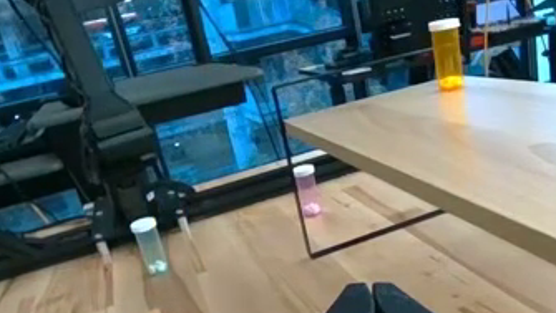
Question: I want to know how far pixel 150,249 is from the camera. Report lengths in metres. Use a full sentence.
Answer: Pixel 150,249 lies at roughly 0.598 m from the camera.

Question: Pixel 226,229 — depth in metres? Use a full sentence.
Answer: The distance from the camera to pixel 226,229 is 0.688 m.

Question: From the camera, how far is pixel 43,120 in metres? Use a full sentence.
Answer: Looking through the camera, pixel 43,120 is about 1.112 m away.

Question: distance from camera to pixel 34,265 in metres? Use a full sentence.
Answer: The camera's distance to pixel 34,265 comes out to 0.695 m.

Question: Tell me the distance between the camera and pixel 502,197. Report lengths in metres. Use a full sentence.
Answer: By my estimate, pixel 502,197 is 0.231 m from the camera.

Question: For this image, determine the depth of pixel 14,264. Report lengths in metres. Use a full sentence.
Answer: The distance between the lens and pixel 14,264 is 0.693 m.

